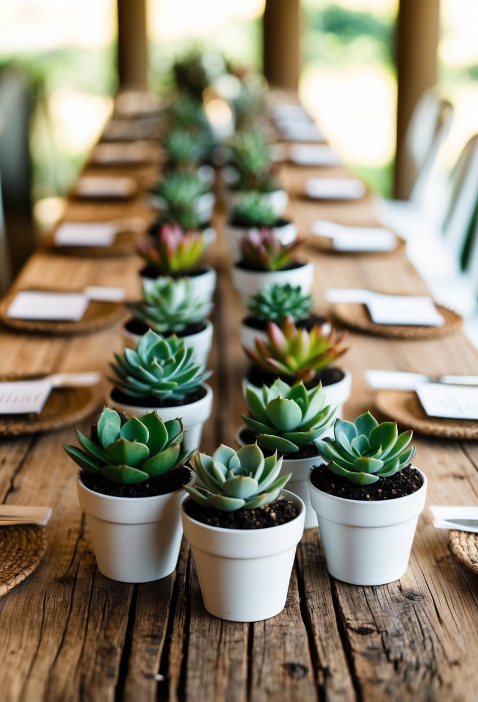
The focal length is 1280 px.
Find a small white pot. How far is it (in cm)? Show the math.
Position in the image: (244, 566)
Edges: (200, 585), (301, 536)
Span in pixels = sqrt((301 - 200)^2 + (585 - 536)^2) = 112 px
Actual span: about 8.0 cm
Depth = focal length * actual span / span in pixels = 1280 * 8.0 / 112 = 91.4 cm
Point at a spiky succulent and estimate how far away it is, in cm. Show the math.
Position in the image: (130, 448)
Edges: (67, 452), (180, 444)
Span in pixels = sqrt((180 - 67)^2 + (452 - 444)^2) = 113 px
Actual span: about 8.5 cm
Depth = focal length * actual span / span in pixels = 1280 * 8.5 / 113 = 96.3 cm
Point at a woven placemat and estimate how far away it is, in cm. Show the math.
Position in the image: (396, 331)
Edges: (334, 315), (459, 329)
Span in pixels = sqrt((459 - 334)^2 + (329 - 315)^2) = 126 px
Actual span: about 14.8 cm
Depth = focal length * actual span / span in pixels = 1280 * 14.8 / 126 = 150.3 cm
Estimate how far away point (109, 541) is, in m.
0.959
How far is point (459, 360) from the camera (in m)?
1.418
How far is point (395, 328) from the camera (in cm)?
149.1
